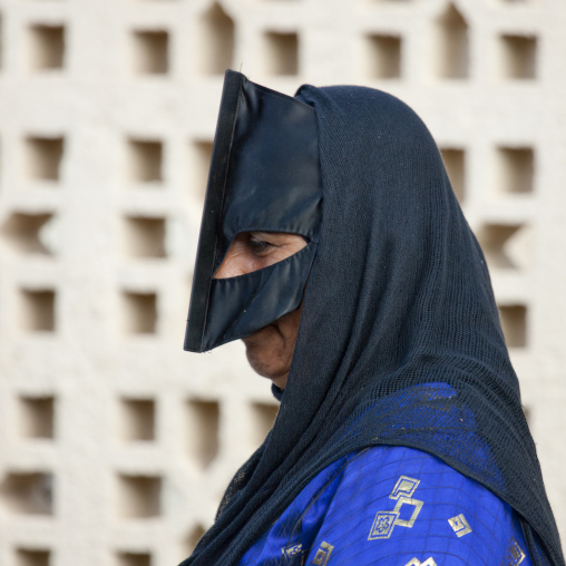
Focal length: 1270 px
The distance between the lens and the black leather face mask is 1051 millimetres.
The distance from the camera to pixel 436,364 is 961 millimetres.
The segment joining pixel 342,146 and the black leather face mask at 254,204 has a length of 87 millimetres.
